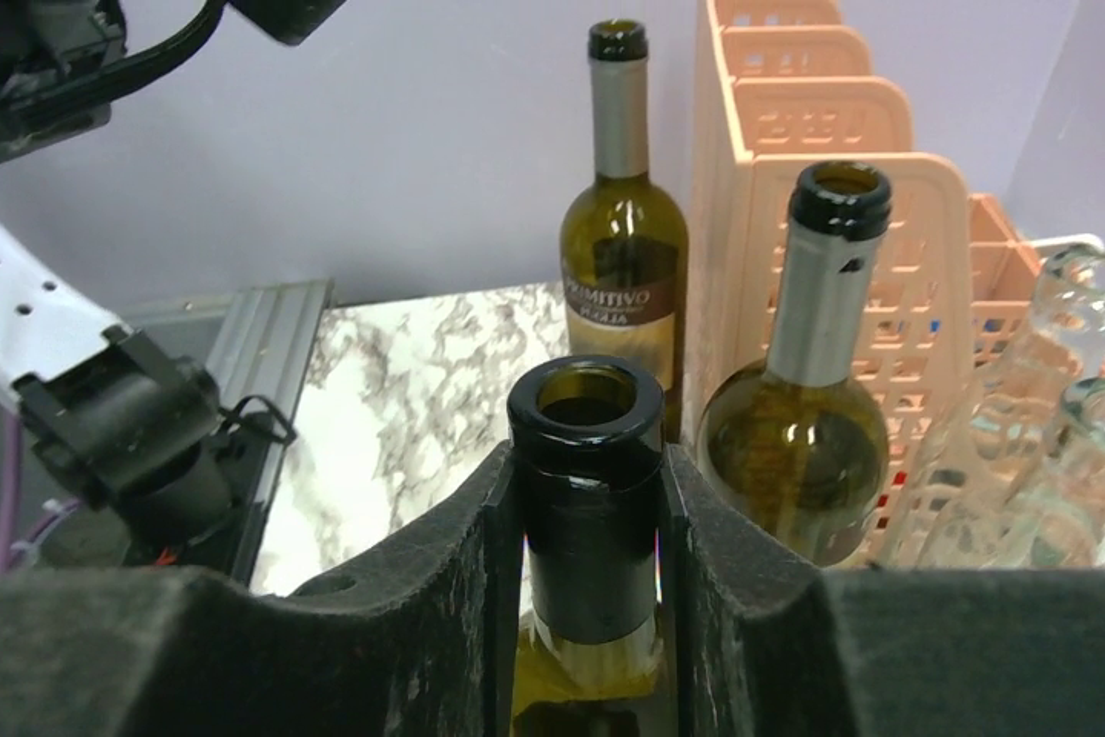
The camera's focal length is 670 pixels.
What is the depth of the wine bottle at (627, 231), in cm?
37.2
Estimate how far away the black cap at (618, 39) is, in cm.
31.1
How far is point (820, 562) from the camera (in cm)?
25.7
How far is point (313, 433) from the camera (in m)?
0.523
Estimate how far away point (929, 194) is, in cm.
24.7
